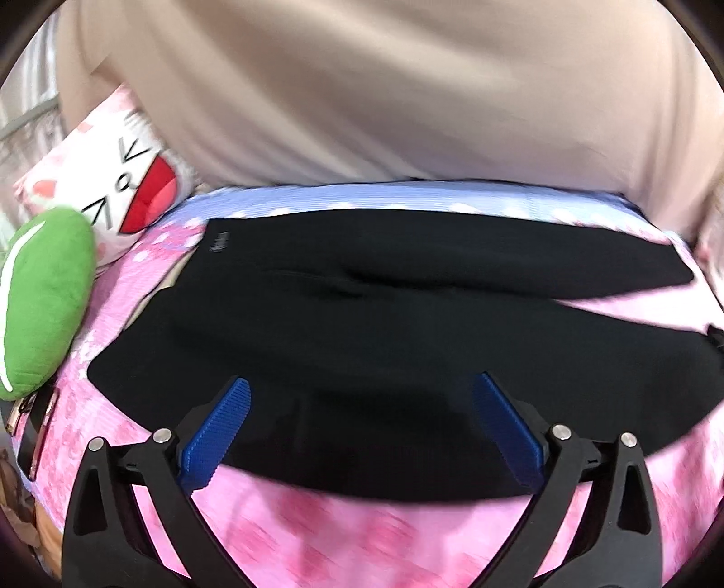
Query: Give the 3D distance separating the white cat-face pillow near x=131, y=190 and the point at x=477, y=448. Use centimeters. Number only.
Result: 67.2
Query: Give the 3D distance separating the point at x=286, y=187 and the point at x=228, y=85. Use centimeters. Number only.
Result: 23.2
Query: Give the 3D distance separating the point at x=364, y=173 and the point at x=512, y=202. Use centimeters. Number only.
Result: 26.3
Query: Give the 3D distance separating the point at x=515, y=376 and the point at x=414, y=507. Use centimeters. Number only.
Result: 11.4
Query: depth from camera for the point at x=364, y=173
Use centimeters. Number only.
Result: 47.0
